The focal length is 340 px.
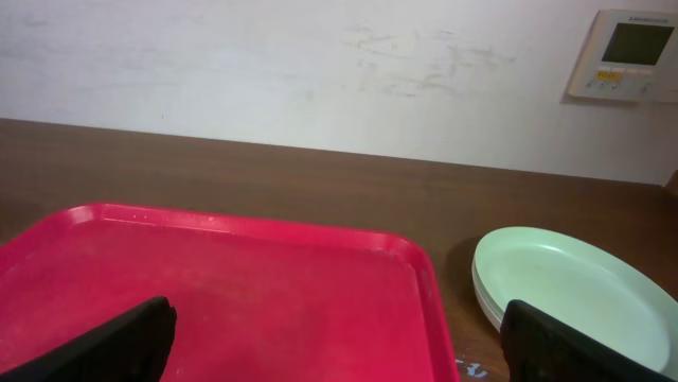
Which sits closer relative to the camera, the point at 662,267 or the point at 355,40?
the point at 662,267

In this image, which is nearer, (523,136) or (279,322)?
(279,322)

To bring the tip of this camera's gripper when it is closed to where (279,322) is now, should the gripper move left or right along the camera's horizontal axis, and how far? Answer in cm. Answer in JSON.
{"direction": "left", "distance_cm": 4.8}

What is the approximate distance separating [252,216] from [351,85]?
10.92 inches

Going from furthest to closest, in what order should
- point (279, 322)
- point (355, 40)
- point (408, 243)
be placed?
point (355, 40) → point (408, 243) → point (279, 322)

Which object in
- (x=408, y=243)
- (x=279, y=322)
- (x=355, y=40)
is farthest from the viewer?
(x=355, y=40)

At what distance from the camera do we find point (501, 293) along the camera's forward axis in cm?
33.6

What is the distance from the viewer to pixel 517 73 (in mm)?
534

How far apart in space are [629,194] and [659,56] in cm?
21.0

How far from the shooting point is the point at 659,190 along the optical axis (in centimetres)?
57.8

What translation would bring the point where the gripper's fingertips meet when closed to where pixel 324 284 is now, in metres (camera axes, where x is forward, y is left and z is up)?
(0.238, 0.011, -0.057)

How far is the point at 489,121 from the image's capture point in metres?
0.57

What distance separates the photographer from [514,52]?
1.703 feet

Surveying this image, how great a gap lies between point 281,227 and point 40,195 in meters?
0.31

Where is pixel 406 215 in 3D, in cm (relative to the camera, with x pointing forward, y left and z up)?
(45.0, -9.2, -3.4)

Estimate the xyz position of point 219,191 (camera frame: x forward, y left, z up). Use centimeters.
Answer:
(46.9, 15.8, -0.3)

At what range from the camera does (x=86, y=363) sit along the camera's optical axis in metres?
0.06

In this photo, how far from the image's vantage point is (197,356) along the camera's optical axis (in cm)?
25.9

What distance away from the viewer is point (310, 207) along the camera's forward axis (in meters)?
0.45

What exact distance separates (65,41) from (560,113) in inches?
32.39

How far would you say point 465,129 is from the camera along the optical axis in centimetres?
58.3

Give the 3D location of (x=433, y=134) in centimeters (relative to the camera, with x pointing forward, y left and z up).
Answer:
(59.1, -16.8, 9.5)

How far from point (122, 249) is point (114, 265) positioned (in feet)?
0.08

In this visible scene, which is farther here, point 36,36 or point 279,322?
point 36,36

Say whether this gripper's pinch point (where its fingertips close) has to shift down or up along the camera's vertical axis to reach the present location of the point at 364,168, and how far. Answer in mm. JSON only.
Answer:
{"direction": "up", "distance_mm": 70}

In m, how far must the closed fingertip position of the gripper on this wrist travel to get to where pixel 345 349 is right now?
0.20

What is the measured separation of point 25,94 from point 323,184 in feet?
1.87
